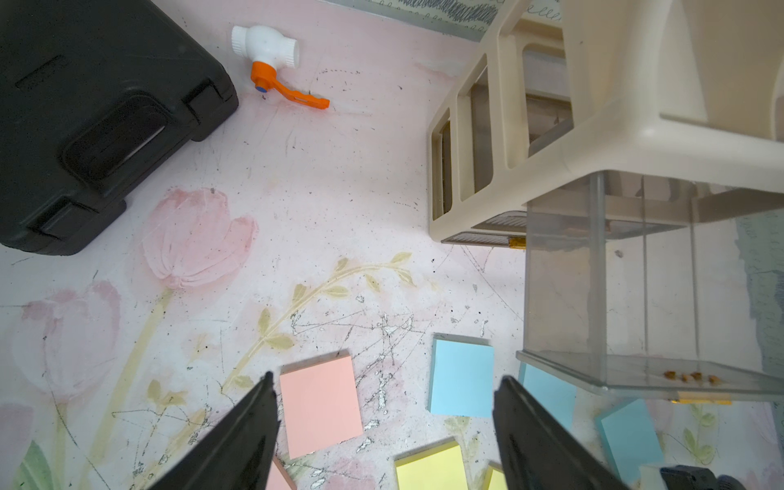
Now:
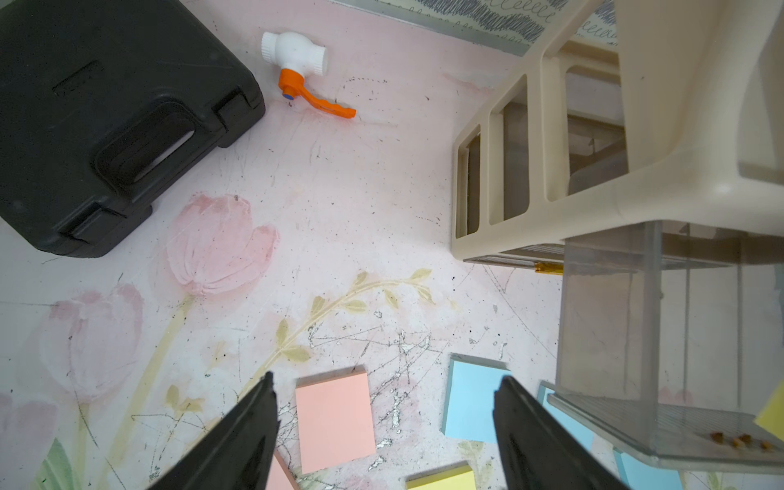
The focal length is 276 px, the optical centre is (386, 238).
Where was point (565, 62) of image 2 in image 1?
[521, 40]
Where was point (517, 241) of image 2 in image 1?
[485, 212]
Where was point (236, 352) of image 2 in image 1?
[218, 343]
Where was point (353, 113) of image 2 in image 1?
[327, 103]
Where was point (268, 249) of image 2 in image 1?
[246, 240]
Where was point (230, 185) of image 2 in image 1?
[206, 179]
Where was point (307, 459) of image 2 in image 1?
[294, 445]
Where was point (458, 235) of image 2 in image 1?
[435, 217]
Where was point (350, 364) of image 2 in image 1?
[334, 348]
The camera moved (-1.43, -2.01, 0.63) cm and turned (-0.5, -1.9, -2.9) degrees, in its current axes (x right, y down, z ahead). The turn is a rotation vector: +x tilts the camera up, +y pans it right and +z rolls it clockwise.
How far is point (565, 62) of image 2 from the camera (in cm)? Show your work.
Match in image 1: (521, 40)
Lens distortion: small, but non-square pixels can throw off triangulation
Depth ≈ 21.9 cm
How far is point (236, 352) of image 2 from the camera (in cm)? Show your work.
Match in image 1: (218, 343)
Lens distortion: small
Corrected for the turn = (218, 343) rotated by (0.5, 1.9, 2.9) degrees = (226, 330)
Parallax in y = 330 − 352 = -22 px
Pixels from centre = 330 − 238 = 92 px
Depth = (focal length × move down − pixels from centre × move ahead) / parallax = (276 × (-2.01) − 92 × 0.63) / (-22) = (-554.76 − 57.96) / (-22) = -612.72 / (-22) = 27.9 cm
